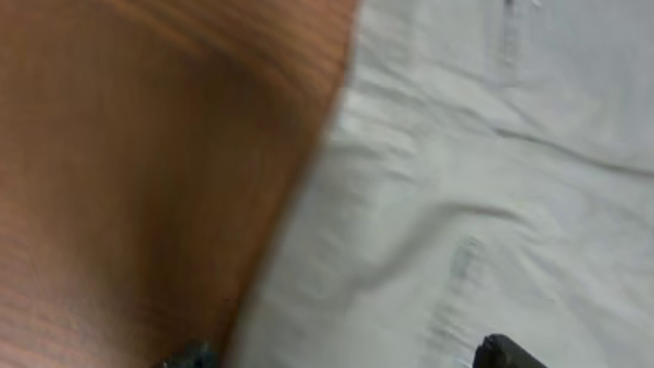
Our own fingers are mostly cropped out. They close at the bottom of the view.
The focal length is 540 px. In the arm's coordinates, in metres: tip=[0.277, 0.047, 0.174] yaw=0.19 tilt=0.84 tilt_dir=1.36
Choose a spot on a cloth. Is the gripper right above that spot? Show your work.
Cloth: pixel (592, 101)
Going straight down, the gripper lands at: (191, 347)
Offset right in the picture ≈ 0.281 m
Offset up in the picture ≈ 0.178 m
Picture right, in the arm's axes = (cos(yaw), sin(yaw)) = (cos(0.19), sin(0.19)) = (0.982, 0.189)
Picture up, in the arm's axes = (-sin(yaw), cos(yaw)) = (-0.189, 0.982)
Move = offset right × picture right + offset up × picture up = 0.281 × (0.982, 0.189) + 0.178 × (-0.189, 0.982) = (0.242, 0.228) m
Target = tip + move = (0.277, 0.047) + (0.242, 0.228) = (0.519, 0.275) m
Distance to move = √(0.242² + 0.228²) = 0.332 m
Lined up (within 0.02 m)? 0.332 ≥ 0.02, so no
